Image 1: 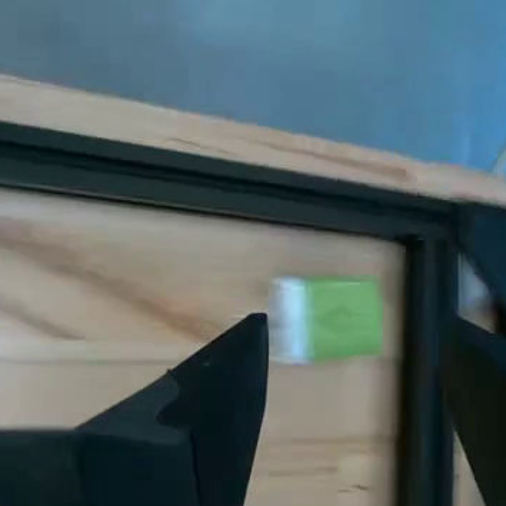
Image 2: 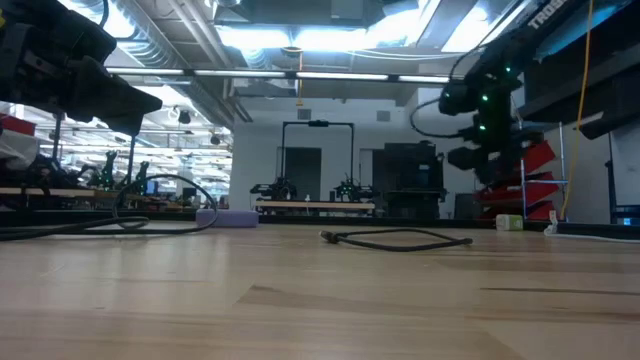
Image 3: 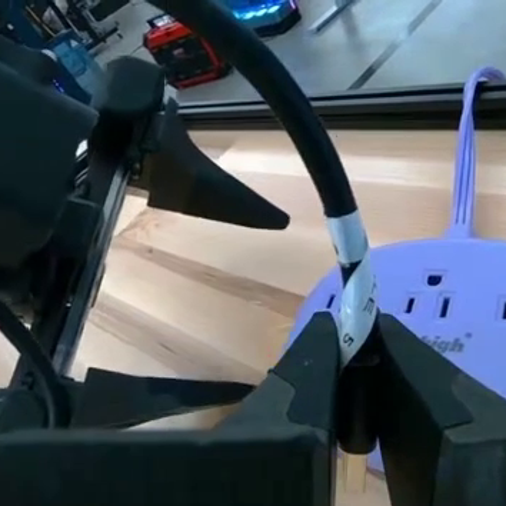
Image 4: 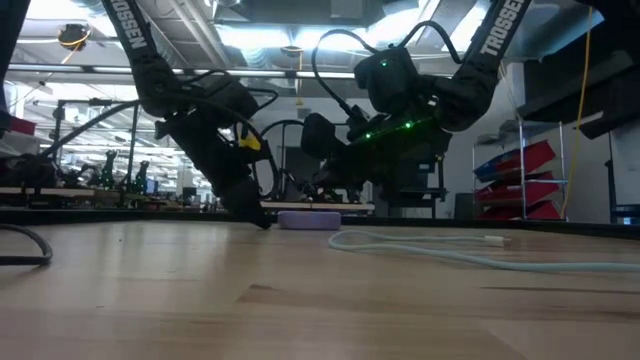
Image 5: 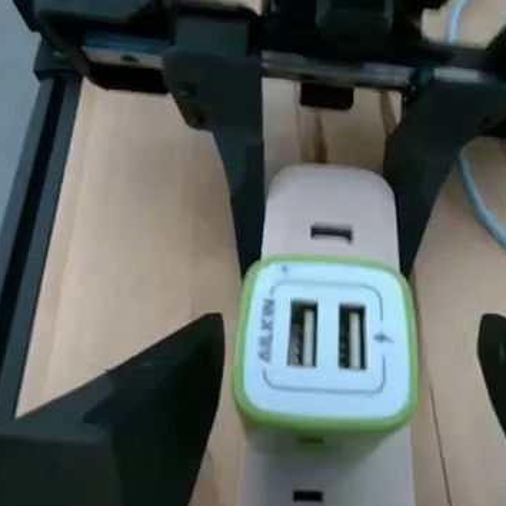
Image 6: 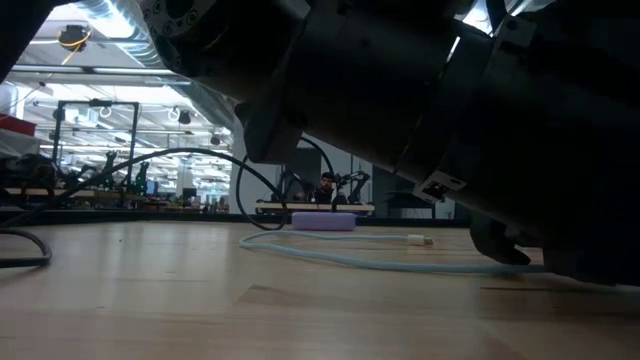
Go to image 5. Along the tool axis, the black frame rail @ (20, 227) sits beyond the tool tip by 7.7 centimeters.
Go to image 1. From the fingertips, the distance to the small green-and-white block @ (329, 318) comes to 9.5 centimeters.
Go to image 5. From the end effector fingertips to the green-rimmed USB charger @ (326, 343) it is 3.1 centimeters.
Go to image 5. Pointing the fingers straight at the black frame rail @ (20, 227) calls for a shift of 12.5 centimeters to the left and 0.3 centimeters up.
